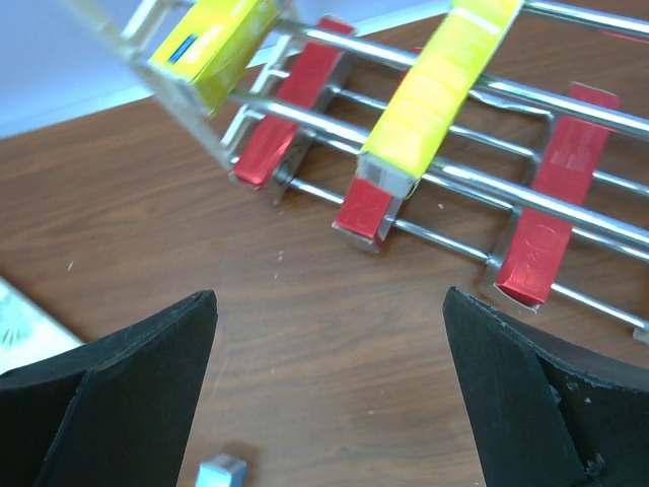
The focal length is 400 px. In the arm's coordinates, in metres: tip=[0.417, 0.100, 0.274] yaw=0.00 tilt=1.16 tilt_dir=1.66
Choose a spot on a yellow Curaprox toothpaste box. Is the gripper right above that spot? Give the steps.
Yellow Curaprox toothpaste box: pixel (208, 50)
Spot straight below the gripper: (386, 337)
Gap right in the image ≈ -0.076 m
Gap up in the image ≈ 0.147 m
Image right, in the arm's axes = (cos(yaw), sin(yaw)) = (cos(0.00), sin(0.00)) = (1.000, 0.000)
Image up, in the arm's axes = (-sin(yaw), cos(yaw)) = (0.000, 1.000)
Move = gap right × image right + gap up × image up = -0.076 × (1.000, 0.000) + 0.147 × (0.000, 1.000) = (-0.076, 0.147) m
New position = tip + move = (0.417, 0.100) + (-0.076, 0.147) = (0.341, 0.247) m
Distance to move = √((-0.076)² + 0.147²) = 0.165 m
Lined up (within 0.02 m)? 0.165 ≥ 0.02, so no
